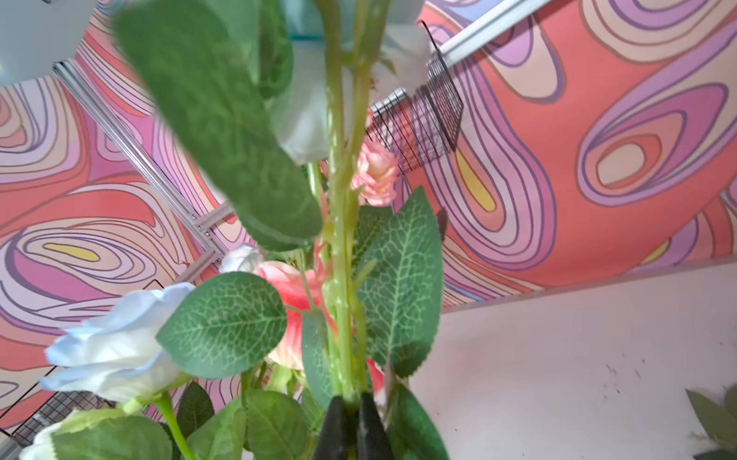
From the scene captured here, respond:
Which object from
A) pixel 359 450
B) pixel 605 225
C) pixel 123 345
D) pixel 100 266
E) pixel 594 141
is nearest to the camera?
pixel 359 450

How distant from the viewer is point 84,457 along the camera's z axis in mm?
154

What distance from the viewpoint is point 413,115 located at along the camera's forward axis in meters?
0.570

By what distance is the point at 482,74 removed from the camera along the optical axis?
505 mm

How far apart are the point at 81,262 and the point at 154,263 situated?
15.3cm

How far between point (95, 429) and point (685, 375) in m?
0.595

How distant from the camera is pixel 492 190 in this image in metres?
0.595

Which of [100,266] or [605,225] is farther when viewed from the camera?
[100,266]

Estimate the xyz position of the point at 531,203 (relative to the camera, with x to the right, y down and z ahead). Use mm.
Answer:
(288, -44, 582)

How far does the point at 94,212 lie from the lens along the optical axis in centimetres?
72.4

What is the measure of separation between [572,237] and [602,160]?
13.6 centimetres

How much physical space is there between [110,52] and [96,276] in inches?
19.60

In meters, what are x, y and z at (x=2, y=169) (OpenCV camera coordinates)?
(-0.783, -0.122, 0.613)

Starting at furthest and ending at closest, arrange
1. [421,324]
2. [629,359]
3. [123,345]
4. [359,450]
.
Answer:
[629,359]
[123,345]
[421,324]
[359,450]

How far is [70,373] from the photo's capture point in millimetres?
146

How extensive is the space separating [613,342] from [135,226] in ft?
3.390

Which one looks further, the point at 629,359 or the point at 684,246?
the point at 684,246

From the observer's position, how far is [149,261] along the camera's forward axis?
0.790 meters

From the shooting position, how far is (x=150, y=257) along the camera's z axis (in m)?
0.795

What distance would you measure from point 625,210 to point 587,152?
113mm

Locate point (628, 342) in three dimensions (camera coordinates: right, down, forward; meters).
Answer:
(0.371, 0.151, 0.477)

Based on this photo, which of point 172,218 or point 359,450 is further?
point 172,218

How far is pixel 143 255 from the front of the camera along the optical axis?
781 millimetres
